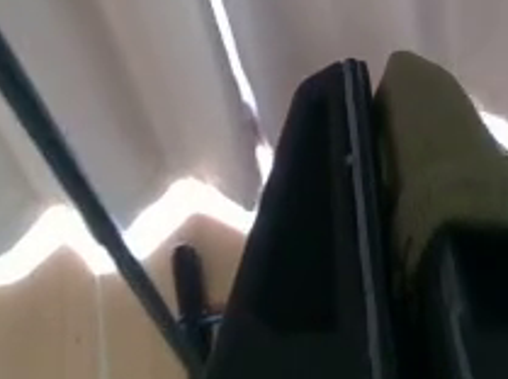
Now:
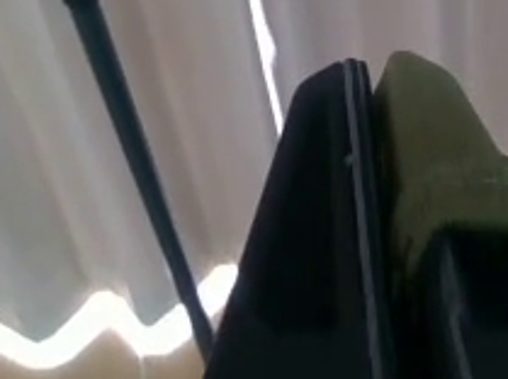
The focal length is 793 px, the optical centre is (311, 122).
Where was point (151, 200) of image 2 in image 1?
[60, 159]
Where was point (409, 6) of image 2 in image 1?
out of view
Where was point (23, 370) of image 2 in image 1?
out of view
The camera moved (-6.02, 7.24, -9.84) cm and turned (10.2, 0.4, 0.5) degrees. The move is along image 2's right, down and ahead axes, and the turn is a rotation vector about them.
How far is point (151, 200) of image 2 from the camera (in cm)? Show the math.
Same point in image 1: (60, 159)
Lens distortion: small
With the camera's turn undone = (60, 159) rotated by (-10.2, -0.4, -0.5) degrees = (49, 306)
Shift in y = 306 - 200 = 106 px
Pixels from centre = 306 - 122 = 184 px
Depth = (focal length * move down - pixels from centre * move ahead) / shift = (793 * 7.24 - 184 * (-9.84)) / 106 = (5741.32 - (-1810.56)) / 106 = 7551.88 / 106 = 71.2 cm
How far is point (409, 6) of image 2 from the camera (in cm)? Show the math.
Same point in image 1: out of view, so can't triangulate
Depth ~ 91.5 cm
